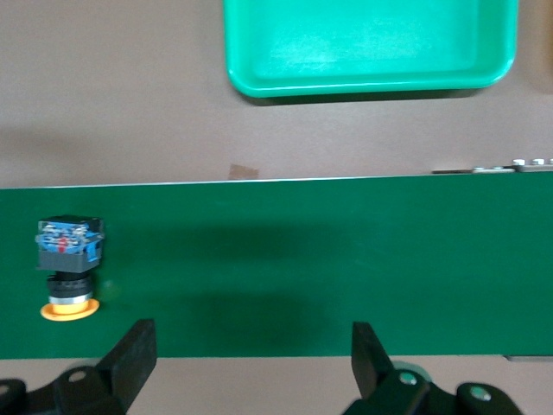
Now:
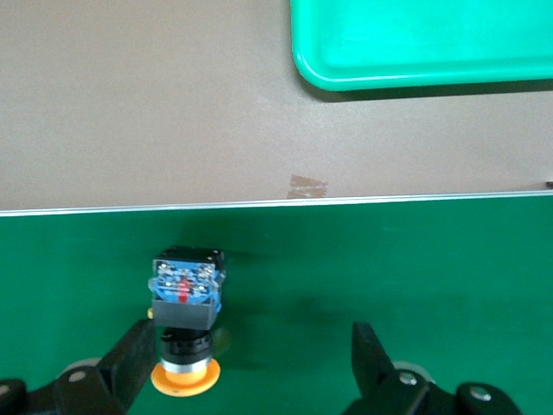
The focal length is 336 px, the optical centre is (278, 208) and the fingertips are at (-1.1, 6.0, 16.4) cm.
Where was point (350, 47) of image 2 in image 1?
[275, 63]
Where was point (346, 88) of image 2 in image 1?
[267, 95]
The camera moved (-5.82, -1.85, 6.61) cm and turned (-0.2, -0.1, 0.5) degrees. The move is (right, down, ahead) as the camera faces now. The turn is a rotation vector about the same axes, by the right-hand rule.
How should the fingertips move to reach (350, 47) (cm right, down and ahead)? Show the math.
In image 1: (275, 63)
Lens distortion: small
With the camera's turn undone = (275, 63) rotated by (0.2, 0.1, -0.5) degrees = (274, 62)
Disparity in x = 274 - 350 = -76 px
Pixels from centre = 274 - 278 = -4 px
Depth = (focal length · move right - pixels from centre · move ahead) / disparity = (336 · (-5.82) - (-4) · 6.61) / (-76) = (-1955.52 - (-26.44)) / (-76) = -1929.08 / (-76) = 25.4 cm
Right of the camera = (x - centre x) · depth / focal length = (350 - 278) · 25.4 / 336 = 5.4 cm
Down from the camera = (y - centre y) · depth / focal length = (47 - 208) · 25.4 / 336 = -12.2 cm
From the fingertips = (right, down, depth) - fingertips = (5.4, -12.2, 25.4) - (-1.1, 6.0, 16.4) = (6.5, -18.2, 9.0) cm
If I closed now, would that point be between the fingertips? no
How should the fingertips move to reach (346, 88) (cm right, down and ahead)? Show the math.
In image 1: (267, 95)
Lens distortion: small
With the camera's turn undone = (267, 95) rotated by (0.2, 0.1, -0.5) degrees = (267, 94)
Disparity in x = 267 - 346 = -79 px
Pixels from centre = 267 - 278 = -11 px
Depth = (focal length · move right - pixels from centre · move ahead) / disparity = (336 · (-5.82) - (-11) · 6.61) / (-79) = (-1955.52 - (-72.71)) / (-79) = -1882.81 / (-79) = 23.8 cm
Right of the camera = (x - centre x) · depth / focal length = (346 - 278) · 23.8 / 336 = 4.8 cm
Down from the camera = (y - centre y) · depth / focal length = (88 - 208) · 23.8 / 336 = -8.5 cm
From the fingertips = (right, down, depth) - fingertips = (4.8, -8.5, 23.8) - (-1.1, 6.0, 16.4) = (5.9, -14.5, 7.4) cm
If I closed now, would that point be between the fingertips? no
